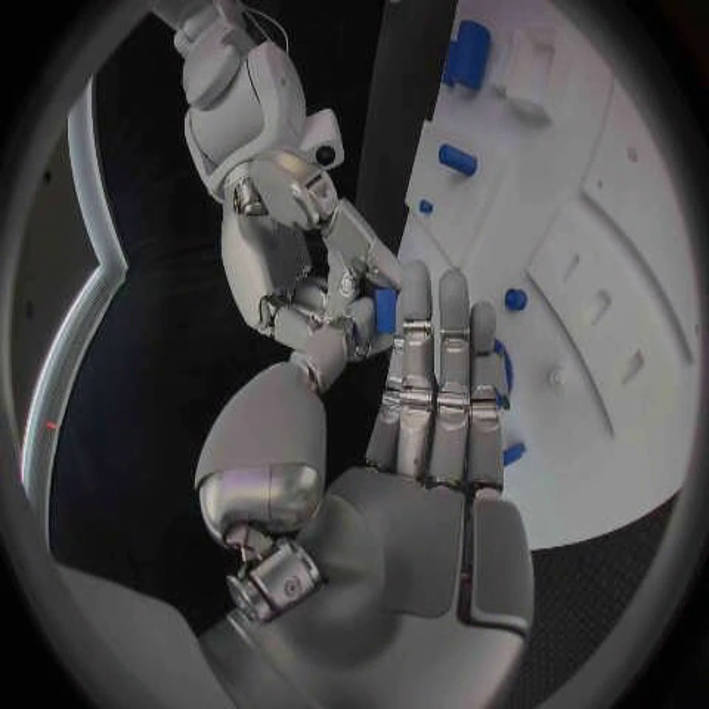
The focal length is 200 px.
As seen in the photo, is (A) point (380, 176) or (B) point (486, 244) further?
(A) point (380, 176)

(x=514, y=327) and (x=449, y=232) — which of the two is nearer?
(x=514, y=327)

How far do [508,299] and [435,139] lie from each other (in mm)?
178

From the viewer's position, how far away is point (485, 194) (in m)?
0.134

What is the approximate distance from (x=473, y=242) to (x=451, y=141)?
3.74 inches

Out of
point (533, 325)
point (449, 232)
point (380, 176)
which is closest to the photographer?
point (533, 325)

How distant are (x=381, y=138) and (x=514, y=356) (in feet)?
1.435

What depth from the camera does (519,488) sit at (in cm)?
13.1

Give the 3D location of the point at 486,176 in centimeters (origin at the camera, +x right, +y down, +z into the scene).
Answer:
(11.2, -12.4, 12.7)

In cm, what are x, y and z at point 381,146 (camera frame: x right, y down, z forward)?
(5.3, -36.4, 34.9)

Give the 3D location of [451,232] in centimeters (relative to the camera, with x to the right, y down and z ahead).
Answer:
(10.1, -10.5, 18.8)

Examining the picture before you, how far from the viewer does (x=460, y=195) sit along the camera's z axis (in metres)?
0.162

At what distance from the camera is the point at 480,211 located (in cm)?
14.4

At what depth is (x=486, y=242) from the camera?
153 millimetres

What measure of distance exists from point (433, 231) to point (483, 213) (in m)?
0.077

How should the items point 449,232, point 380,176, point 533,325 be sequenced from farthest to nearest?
point 380,176 → point 449,232 → point 533,325

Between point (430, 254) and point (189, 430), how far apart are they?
962mm

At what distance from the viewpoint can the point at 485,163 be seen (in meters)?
0.124

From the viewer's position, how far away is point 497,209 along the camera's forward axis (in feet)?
0.436

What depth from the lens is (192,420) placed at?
2.193 ft

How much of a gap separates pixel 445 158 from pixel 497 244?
0.074 metres

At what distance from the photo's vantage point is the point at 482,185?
0.134 metres

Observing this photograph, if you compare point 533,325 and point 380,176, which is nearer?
point 533,325
